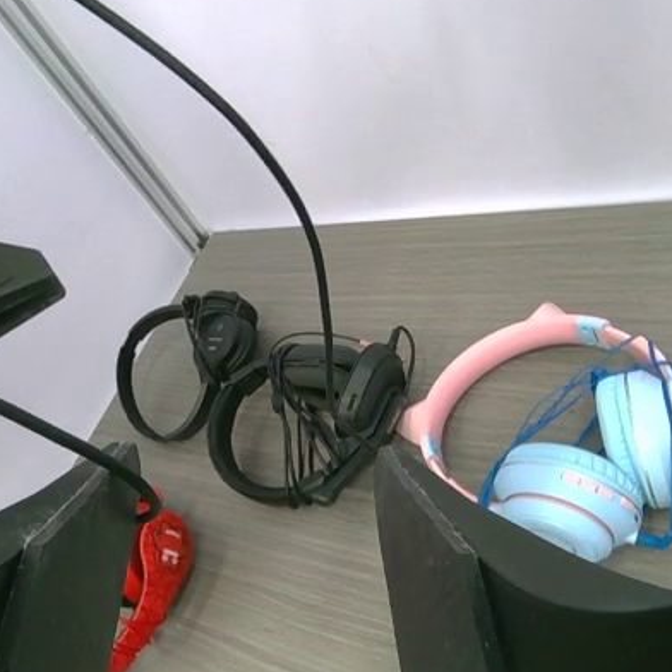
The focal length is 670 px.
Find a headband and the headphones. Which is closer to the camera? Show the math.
Headband: at (547, 326), depth ≈ 53.6 cm
Headphones: at (220, 321), depth ≈ 69.6 cm
Depths: 53.6 < 69.6
Closer: headband
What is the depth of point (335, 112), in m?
0.68
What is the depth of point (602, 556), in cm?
41.1
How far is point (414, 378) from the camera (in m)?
0.61
